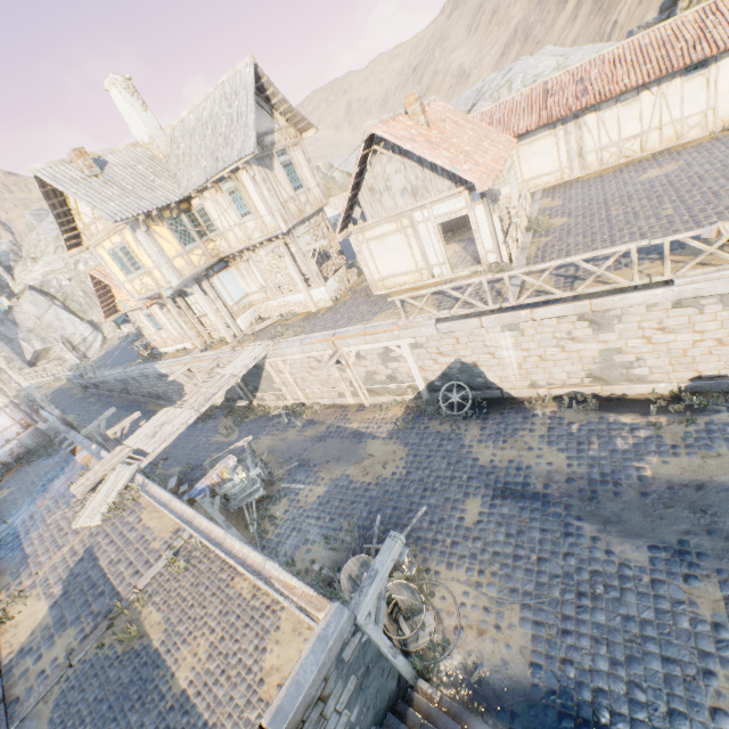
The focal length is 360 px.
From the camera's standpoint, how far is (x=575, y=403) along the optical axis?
11172 millimetres

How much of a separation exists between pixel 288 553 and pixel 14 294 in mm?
57039

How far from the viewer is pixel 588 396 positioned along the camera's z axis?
437 inches

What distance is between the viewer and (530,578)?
25.8ft

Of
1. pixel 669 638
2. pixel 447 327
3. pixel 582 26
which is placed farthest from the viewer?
pixel 582 26

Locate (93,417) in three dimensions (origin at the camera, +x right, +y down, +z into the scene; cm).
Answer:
(-1903, 373, 2564)

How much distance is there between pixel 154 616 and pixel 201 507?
8.08m

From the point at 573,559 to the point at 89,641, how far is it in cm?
996

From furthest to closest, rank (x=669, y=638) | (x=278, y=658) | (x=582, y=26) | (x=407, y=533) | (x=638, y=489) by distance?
(x=582, y=26) → (x=407, y=533) → (x=638, y=489) → (x=669, y=638) → (x=278, y=658)

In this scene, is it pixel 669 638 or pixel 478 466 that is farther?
pixel 478 466

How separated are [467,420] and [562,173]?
14713 mm

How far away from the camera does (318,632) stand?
216 inches

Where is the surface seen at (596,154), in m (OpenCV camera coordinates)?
(11.18, -10.13, 17.58)

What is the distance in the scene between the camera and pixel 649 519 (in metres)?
7.84

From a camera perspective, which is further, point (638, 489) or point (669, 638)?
point (638, 489)

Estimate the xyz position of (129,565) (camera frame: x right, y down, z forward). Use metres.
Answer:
(-5.46, 4.67, 8.47)

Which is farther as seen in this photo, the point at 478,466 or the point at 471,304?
the point at 471,304

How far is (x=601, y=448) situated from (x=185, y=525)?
35.2ft

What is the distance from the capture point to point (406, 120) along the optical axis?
13.2 metres

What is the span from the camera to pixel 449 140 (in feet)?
43.1

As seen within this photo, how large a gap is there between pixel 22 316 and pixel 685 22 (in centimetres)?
6470

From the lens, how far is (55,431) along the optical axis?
19.2 metres

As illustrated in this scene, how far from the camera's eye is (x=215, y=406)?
71.2 ft
